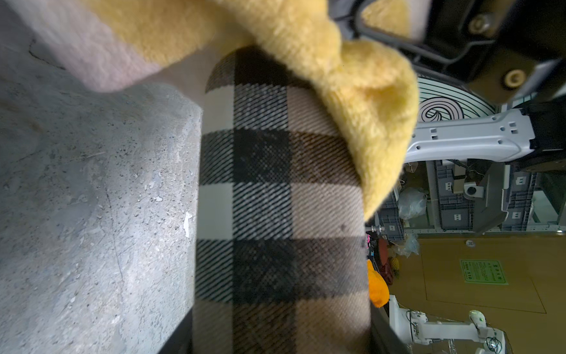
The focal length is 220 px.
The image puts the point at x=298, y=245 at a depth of 0.07 m.
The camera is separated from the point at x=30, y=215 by 0.13 m.
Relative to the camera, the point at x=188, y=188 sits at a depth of 0.21 m.
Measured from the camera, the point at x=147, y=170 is 0.18 m away.
